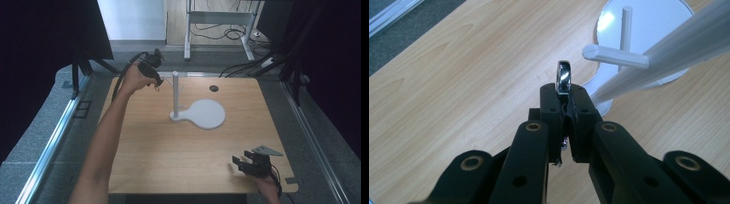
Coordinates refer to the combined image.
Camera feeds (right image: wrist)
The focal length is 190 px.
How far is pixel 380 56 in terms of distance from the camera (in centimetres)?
99.6

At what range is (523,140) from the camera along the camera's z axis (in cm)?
7.0

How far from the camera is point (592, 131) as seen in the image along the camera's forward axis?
0.086 m

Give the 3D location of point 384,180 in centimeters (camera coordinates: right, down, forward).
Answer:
(-25.1, 12.0, 28.0)

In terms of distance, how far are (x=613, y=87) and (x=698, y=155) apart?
23.2 cm

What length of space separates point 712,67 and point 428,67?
473 millimetres

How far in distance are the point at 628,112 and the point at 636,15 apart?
0.526ft

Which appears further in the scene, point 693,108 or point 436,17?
point 436,17

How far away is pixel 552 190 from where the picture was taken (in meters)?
0.282

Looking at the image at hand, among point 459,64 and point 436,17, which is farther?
point 436,17

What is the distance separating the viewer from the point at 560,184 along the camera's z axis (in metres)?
0.283

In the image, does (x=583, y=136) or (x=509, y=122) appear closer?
(x=583, y=136)

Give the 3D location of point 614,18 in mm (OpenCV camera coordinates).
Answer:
(107, -138, 301)

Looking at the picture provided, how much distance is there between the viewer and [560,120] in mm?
92

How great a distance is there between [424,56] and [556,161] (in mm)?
318

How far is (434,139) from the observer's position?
28.8 cm

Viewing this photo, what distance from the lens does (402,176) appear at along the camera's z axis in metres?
0.281

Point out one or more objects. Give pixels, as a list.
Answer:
- shiny metal ring [564, 76]
